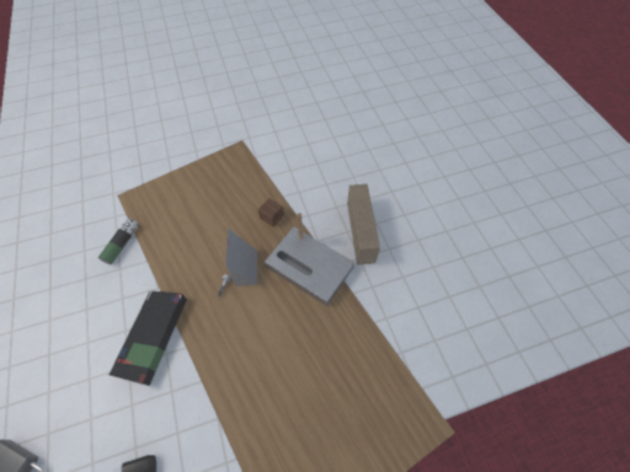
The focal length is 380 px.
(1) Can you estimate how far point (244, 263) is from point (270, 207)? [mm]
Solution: 99
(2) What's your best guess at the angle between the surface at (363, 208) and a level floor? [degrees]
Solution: 0
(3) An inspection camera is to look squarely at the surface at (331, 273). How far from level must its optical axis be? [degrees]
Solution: 90
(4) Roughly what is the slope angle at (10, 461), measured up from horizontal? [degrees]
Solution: 0
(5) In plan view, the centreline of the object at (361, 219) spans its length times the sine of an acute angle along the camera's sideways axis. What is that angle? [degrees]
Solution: 5
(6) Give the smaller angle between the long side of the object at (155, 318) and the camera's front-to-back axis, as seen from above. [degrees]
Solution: 14
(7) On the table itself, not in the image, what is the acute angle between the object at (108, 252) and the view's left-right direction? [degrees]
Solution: 70
